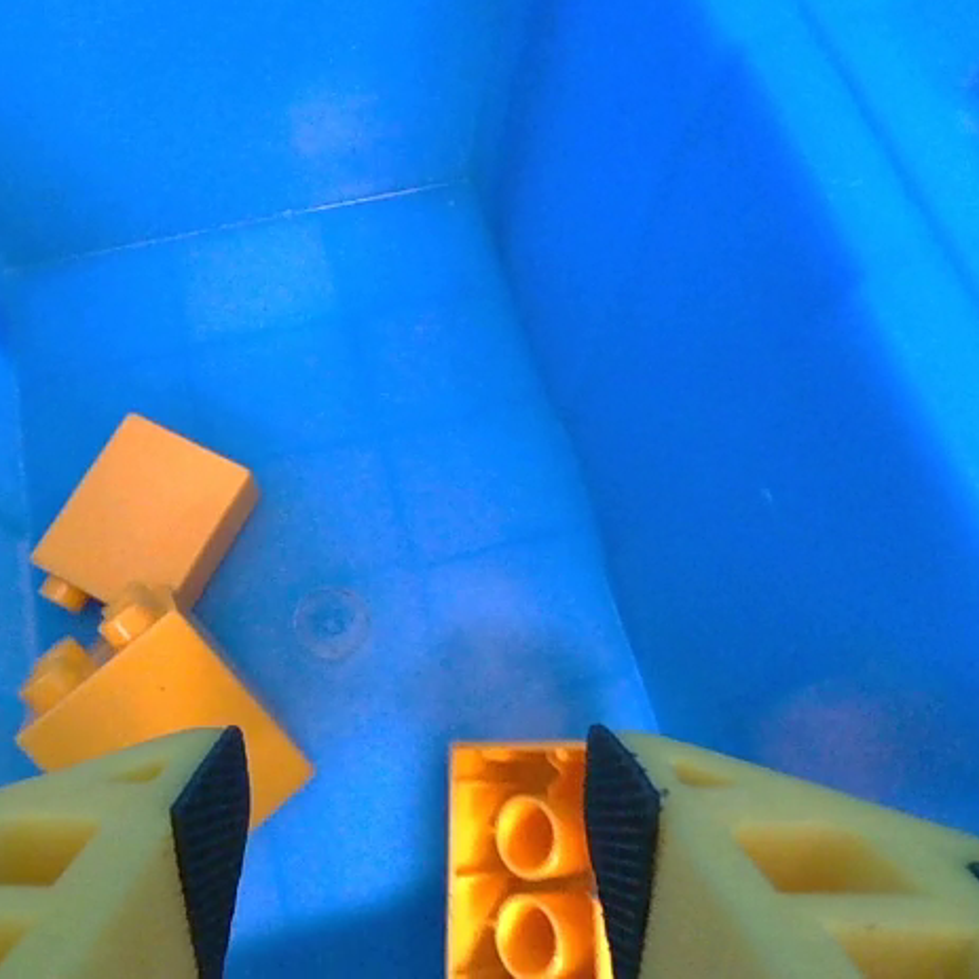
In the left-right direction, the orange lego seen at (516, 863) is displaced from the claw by 17 mm right.
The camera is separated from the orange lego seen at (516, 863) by 136 mm.
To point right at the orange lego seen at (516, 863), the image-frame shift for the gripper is down.
